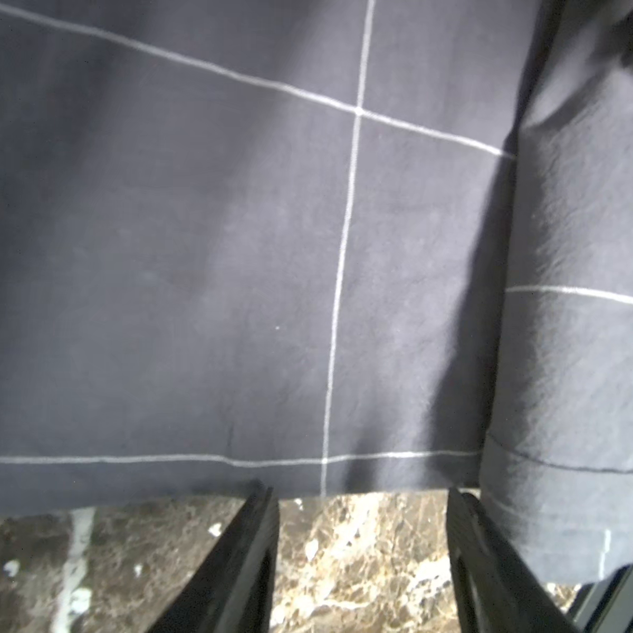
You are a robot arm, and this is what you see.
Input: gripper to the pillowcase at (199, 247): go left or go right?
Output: left
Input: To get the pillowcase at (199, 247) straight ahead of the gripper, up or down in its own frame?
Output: up
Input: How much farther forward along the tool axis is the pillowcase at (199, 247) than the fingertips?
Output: approx. 0.9in
